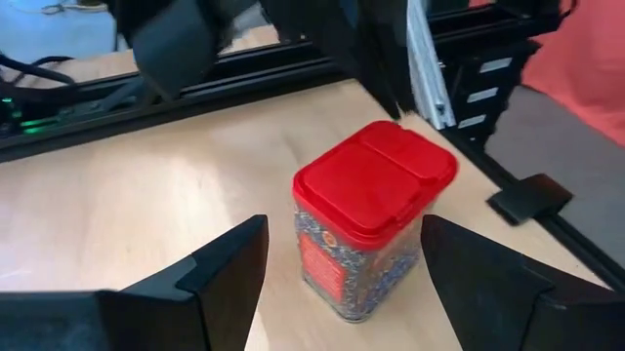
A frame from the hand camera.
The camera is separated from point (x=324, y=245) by 5.1 inches.
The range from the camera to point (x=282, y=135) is 10.9 inches.
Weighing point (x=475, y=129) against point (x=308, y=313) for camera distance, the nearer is point (x=308, y=313).
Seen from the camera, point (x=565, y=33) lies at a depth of 61.1 inches.
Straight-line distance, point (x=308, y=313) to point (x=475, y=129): 16.2 inches.
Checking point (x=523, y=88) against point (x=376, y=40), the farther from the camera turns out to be point (x=523, y=88).
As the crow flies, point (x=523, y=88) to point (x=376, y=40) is 81.5 inches.
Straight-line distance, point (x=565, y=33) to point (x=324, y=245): 79.8 inches.
